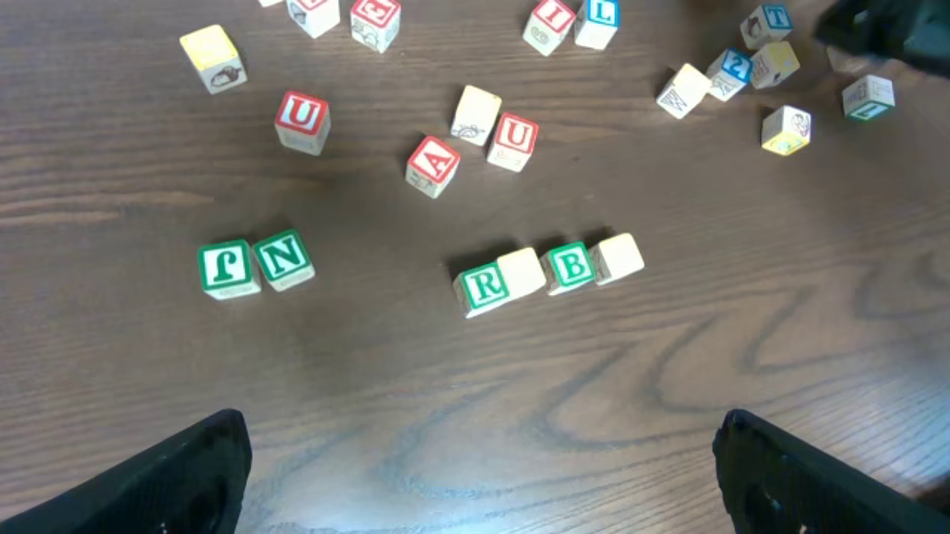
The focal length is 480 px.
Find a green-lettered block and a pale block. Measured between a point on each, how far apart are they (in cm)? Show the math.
Green-lettered block: at (288, 269), depth ≈ 31.5 cm
Pale block: at (615, 254), depth ≈ 36.8 cm
Gap across the image ≈ 22.9 cm
Depth gap = 36.8 - 31.5 = 5.3 cm
Distance = √(gap across the image² + depth gap²) = √(22.9² + 5.3²) = 23.5 cm
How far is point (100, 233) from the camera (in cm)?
32.5
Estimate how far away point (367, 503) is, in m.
0.318
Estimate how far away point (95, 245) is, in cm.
32.2
